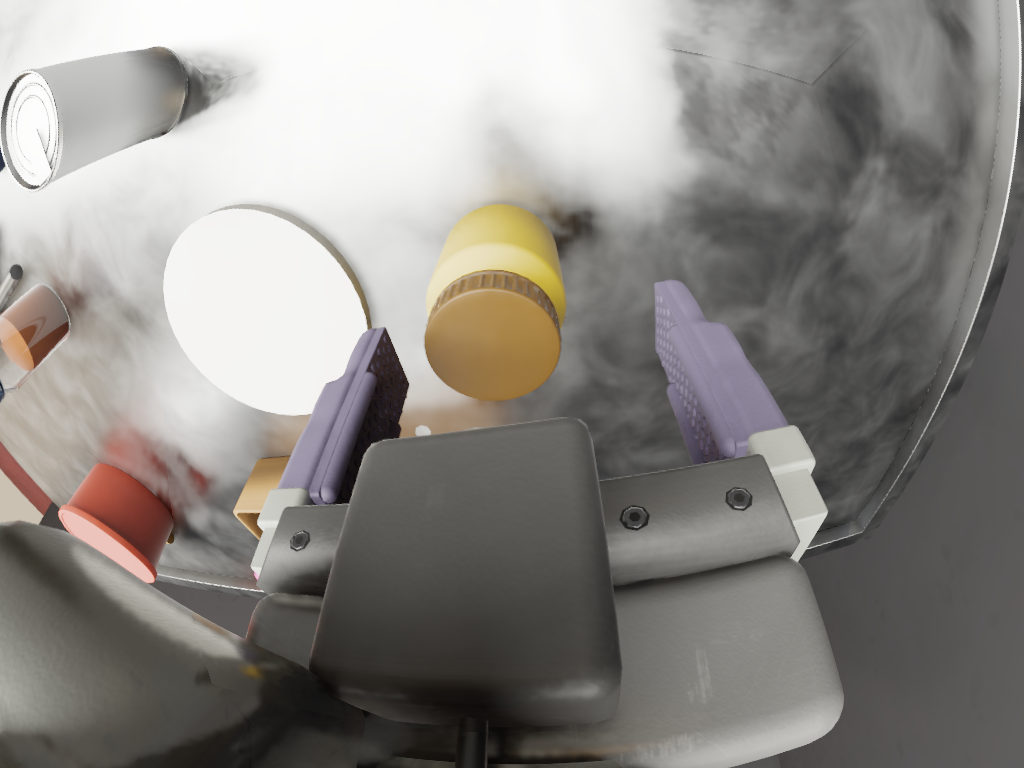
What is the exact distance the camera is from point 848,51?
140 millimetres

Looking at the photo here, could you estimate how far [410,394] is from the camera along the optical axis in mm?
296

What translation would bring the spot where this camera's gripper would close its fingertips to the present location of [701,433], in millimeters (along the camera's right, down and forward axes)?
(46, 30, -48)

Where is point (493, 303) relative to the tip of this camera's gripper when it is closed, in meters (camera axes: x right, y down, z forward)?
(-0.010, -0.010, -0.008)

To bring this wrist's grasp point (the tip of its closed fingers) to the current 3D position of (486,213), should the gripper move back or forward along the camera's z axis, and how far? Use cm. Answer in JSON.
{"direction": "forward", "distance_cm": 4.2}

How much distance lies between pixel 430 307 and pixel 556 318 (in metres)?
0.053

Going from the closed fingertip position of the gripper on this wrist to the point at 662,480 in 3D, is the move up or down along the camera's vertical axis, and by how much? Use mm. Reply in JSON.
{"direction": "down", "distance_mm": 34}

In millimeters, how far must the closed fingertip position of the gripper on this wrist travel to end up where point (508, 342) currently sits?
6

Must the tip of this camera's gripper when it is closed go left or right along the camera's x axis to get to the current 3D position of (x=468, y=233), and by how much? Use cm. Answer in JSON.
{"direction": "left", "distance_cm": 2.3}

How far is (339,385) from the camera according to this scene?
0.129 meters

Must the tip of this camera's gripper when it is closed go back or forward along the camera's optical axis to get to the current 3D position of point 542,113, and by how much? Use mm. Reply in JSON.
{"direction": "forward", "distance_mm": 26}

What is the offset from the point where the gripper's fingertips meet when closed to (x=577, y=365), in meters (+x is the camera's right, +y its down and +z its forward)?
(0.037, 0.006, 0.121)

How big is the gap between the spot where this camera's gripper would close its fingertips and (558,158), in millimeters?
103

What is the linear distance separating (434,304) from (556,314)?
0.154 feet

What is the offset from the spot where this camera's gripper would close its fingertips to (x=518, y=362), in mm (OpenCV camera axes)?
(-2, 9, 8)

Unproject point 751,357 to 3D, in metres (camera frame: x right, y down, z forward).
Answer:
(0.162, -0.018, 0.271)

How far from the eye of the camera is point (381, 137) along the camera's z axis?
0.623 feet

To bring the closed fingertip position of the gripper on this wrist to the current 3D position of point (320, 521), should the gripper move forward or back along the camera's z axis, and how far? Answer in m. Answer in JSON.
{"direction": "back", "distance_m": 0.080}

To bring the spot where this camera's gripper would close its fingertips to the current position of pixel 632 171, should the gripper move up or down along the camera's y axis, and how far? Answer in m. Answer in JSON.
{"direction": "up", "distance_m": 0.089}

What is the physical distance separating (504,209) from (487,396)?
9.3cm
